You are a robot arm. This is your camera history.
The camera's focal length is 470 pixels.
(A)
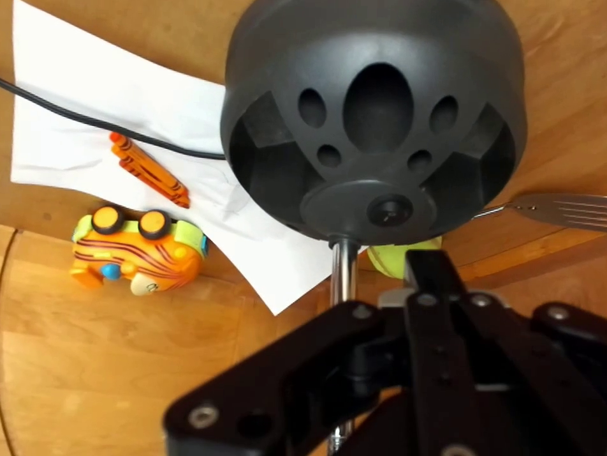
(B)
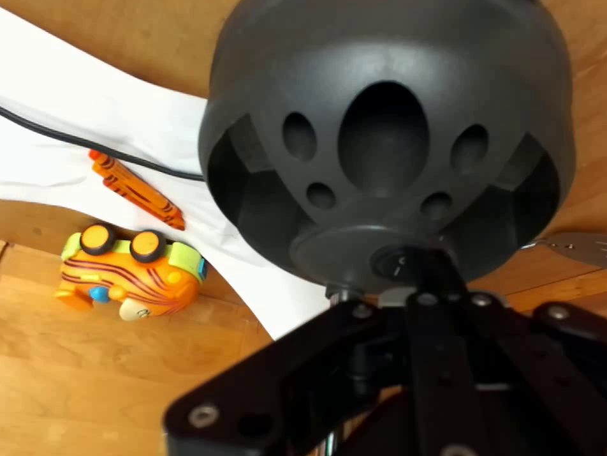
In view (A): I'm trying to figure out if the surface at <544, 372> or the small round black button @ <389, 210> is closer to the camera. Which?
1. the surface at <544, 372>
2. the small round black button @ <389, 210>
1. the surface at <544, 372>

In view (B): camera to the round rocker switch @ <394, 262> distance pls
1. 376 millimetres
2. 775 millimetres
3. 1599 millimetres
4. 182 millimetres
4. 182 millimetres

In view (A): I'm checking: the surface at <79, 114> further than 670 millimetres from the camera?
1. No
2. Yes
1. No

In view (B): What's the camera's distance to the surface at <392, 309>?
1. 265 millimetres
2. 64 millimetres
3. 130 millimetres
3. 130 millimetres

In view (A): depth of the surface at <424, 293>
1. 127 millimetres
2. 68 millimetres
1. 127 millimetres

